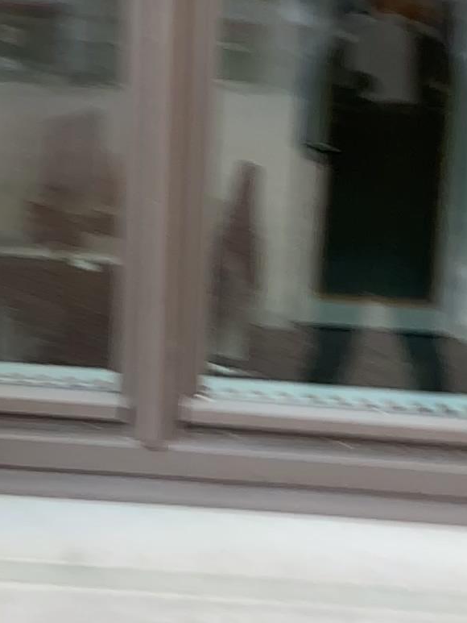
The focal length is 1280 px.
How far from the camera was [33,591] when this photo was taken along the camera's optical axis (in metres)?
1.78

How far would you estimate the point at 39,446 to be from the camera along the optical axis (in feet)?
6.59

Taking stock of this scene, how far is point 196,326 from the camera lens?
1954mm

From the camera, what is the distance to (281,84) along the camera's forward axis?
1.89 m

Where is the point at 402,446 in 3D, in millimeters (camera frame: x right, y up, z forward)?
(257, -206, 1942)

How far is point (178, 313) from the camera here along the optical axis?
1.93 meters

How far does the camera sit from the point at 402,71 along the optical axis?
186 cm

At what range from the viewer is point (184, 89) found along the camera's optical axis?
73.6 inches

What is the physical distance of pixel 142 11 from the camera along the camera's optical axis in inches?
73.1

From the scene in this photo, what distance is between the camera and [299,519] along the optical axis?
6.11 feet
